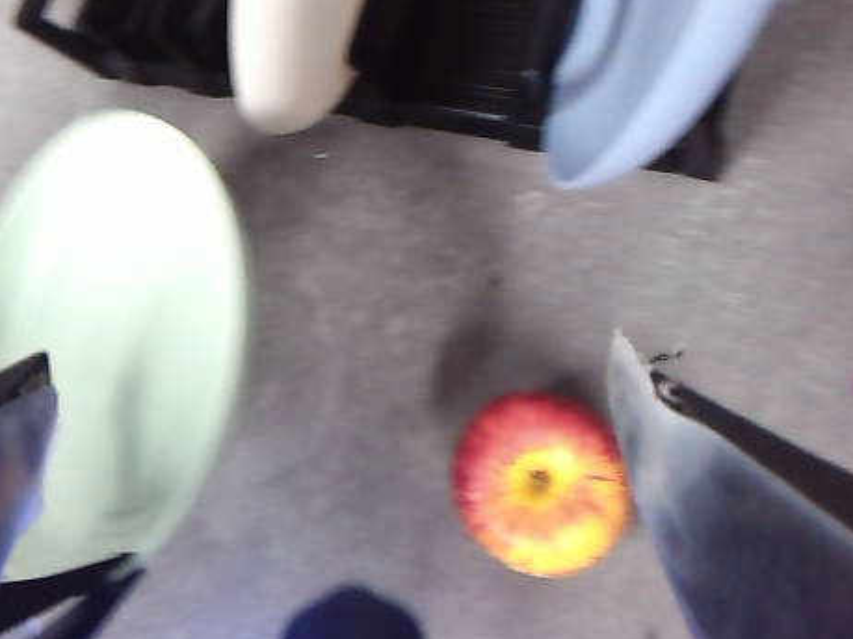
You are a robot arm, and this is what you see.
**Question:** How far ahead of your fingertips is the apple at pixel column 541, row 496, counting only the way the gripper faces?
**Answer:** approximately 5.7 inches

**Question:** How much does the wrist need to advance for the fingertips to be even with the green plate at pixel column 112, row 262?
**Answer:** approximately 9.9 inches

**Question:** For the gripper to line up with the apple at pixel column 541, row 496, what vertical move in the gripper's own frame is needed?
**Answer:** 5.7 inches down

**Question:** How far sideways must you move the gripper to be aligned with the green plate at pixel column 112, row 262?
**Answer:** 4.3 inches to the left

